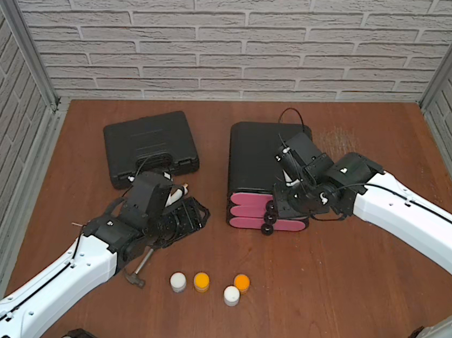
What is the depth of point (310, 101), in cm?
125.4
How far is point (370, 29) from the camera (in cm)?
107.4
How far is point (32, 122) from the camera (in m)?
1.16
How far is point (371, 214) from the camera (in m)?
0.53
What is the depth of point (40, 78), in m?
1.17
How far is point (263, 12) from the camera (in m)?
1.03
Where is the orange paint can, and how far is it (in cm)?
(241, 281), 85.6 cm
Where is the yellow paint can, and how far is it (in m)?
(201, 282), 0.845 m
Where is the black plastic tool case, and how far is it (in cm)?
(169, 137), 107.6 cm
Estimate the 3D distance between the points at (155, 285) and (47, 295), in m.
0.42
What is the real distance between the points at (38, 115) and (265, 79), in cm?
70.8
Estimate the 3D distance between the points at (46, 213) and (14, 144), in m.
0.21
